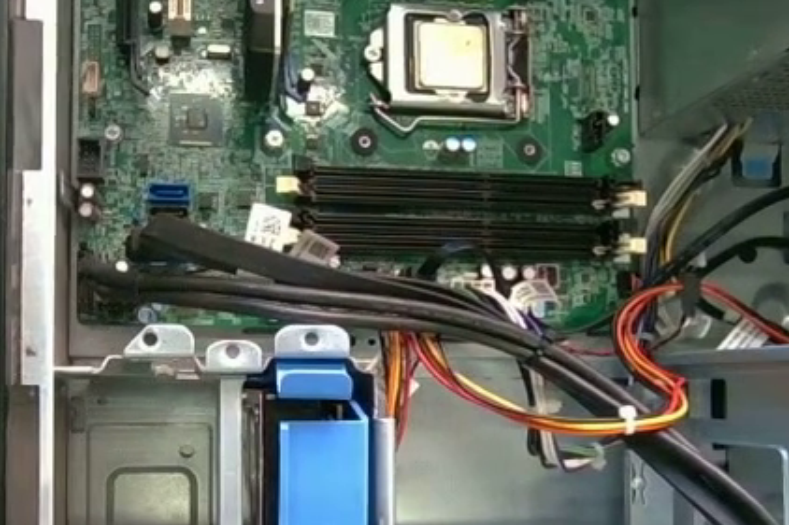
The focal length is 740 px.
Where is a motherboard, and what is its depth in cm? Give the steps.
Position in the image: (367, 88)
Edges: (77, 116), (631, 116)
Size in pixels = 631 − 77 = 554 px
Actual size ≈ 24.5 cm
Distance from the camera = focal length × actual size / size in pixels = 740 × 24.5 / 554 = 32.7 cm
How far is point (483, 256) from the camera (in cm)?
29.9
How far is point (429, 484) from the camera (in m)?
0.333
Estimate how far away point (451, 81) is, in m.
0.319
